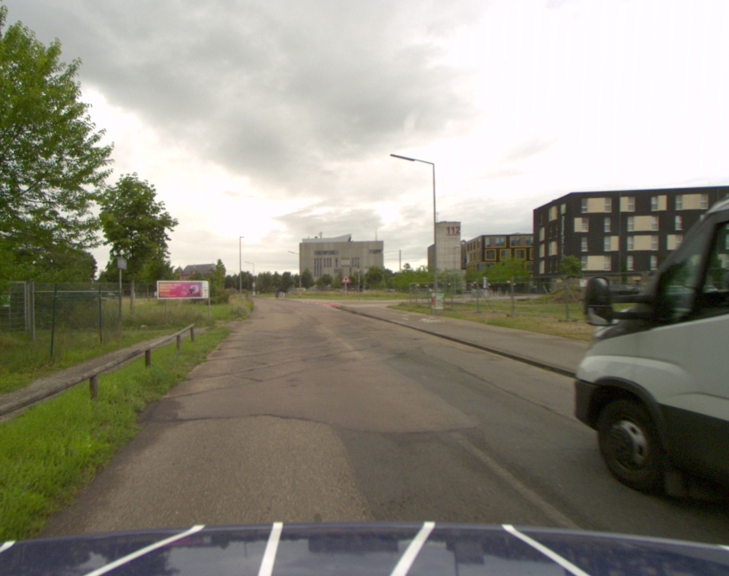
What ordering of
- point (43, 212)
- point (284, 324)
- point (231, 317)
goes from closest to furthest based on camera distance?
point (43, 212) → point (284, 324) → point (231, 317)

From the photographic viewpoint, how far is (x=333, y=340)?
48.5ft

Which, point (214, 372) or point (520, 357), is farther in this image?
point (520, 357)

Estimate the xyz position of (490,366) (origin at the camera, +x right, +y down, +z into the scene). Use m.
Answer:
(2.57, 1.67, 10.11)

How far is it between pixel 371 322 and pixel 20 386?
16.0m

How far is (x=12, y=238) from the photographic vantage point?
38.8 ft

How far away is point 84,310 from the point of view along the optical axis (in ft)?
54.7

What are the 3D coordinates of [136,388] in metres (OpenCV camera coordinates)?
(-3.67, 1.63, 6.63)

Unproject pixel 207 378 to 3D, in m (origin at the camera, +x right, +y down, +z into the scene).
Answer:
(-3.08, 1.79, 8.38)

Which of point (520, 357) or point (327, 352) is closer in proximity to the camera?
point (520, 357)

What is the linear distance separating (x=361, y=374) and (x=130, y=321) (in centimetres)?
1358

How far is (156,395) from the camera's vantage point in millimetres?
6479

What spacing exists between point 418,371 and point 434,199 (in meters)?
17.6

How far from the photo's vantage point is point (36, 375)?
24.8 ft

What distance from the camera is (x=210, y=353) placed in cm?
1126

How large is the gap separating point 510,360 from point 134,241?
15.8 meters

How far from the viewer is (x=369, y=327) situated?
62.9 ft

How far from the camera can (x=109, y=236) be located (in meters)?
18.0

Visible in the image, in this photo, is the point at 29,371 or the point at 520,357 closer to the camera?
the point at 29,371

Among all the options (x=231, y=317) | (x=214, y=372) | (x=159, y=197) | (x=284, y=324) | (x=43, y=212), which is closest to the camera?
(x=214, y=372)

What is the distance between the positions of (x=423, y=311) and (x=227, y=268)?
32.0m

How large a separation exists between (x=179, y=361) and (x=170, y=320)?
38.3 ft

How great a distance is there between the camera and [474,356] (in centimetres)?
1167
